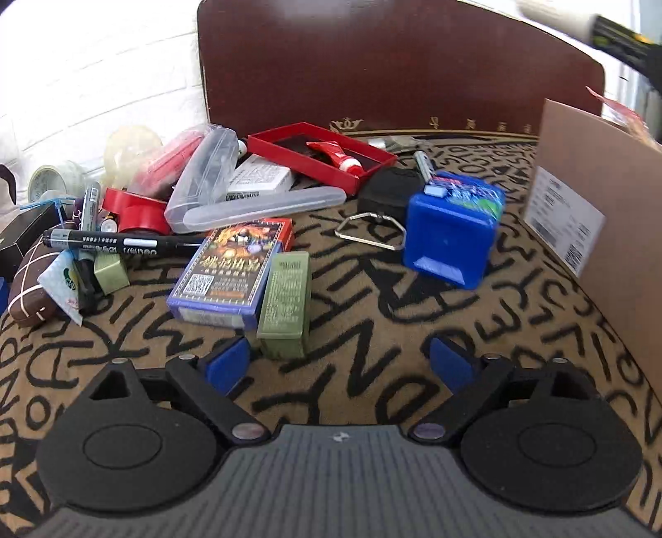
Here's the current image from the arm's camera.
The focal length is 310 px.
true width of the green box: 2.4 centimeters
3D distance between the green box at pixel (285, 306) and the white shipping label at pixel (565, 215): 19.8 centimeters
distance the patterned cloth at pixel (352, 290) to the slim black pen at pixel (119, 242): 15.9 centimeters
